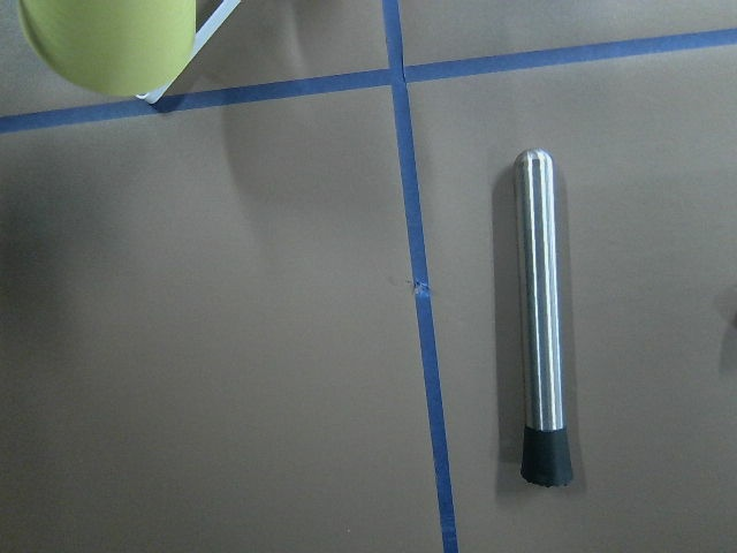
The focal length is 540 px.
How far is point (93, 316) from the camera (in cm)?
34.6
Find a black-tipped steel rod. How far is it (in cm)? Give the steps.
Location: (539, 310)
Opposite edges: (539, 150), (546, 486)
Apparent size = sqrt((546 - 539)^2 + (486 - 150)^2) = 336 px
Physical size: about 20.9 cm
Depth = focal length * physical size / apparent size = 540 * 20.9 / 336 = 33.6 cm
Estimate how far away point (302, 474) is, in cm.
35.8
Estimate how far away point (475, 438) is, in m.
0.357
